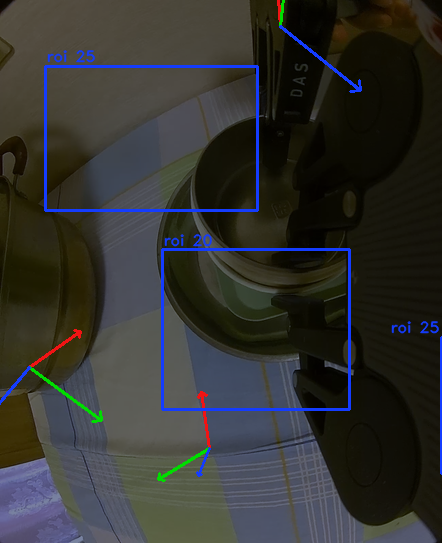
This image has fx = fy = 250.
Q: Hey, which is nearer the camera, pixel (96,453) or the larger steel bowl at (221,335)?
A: larger steel bowl at (221,335)
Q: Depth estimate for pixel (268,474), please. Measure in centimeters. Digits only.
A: 19.3
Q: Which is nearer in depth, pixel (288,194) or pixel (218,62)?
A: pixel (288,194)
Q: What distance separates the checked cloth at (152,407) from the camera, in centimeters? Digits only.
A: 24.9
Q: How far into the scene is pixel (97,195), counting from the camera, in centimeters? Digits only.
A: 34.3
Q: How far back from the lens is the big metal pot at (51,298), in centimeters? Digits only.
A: 21.8
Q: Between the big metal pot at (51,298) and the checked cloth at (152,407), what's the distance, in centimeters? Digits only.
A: 16.0
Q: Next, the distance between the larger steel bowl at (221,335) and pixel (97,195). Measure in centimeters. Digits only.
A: 28.9
